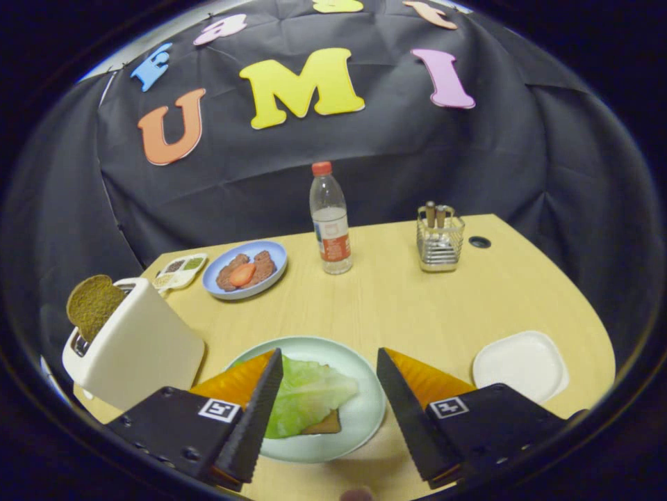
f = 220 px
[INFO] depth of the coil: no coil visible
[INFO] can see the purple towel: 0
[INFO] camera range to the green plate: 17.8 cm
